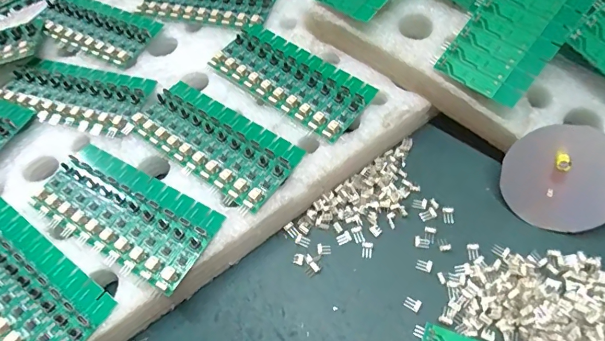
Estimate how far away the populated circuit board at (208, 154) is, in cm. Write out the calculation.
Opposite edges: (150, 105), (282, 184)
True size: about 12.0 cm
Size in pixels = sqrt((282 - 150)^2 + (184 - 105)^2) = 154 px
Focal length: about 410 px
Depth = focal length * true size / size in pixels = 410 * 12.0 / 154 = 31.9 cm
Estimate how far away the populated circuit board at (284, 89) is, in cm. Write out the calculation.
Opposite edges: (232, 40), (359, 115)
True size: about 12.4 cm
Size in pixels = sqrt((359 - 232)^2 + (115 - 40)^2) = 147 px
Depth = focal length * true size / size in pixels = 410 * 12.4 / 147 = 34.6 cm
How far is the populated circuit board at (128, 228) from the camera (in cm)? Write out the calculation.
Opposite edges: (50, 176), (198, 257)
True size: about 12.0 cm
Size in pixels = sqrt((198 - 50)^2 + (257 - 176)^2) = 169 px
Depth = focal length * true size / size in pixels = 410 * 12.0 / 169 = 29.1 cm
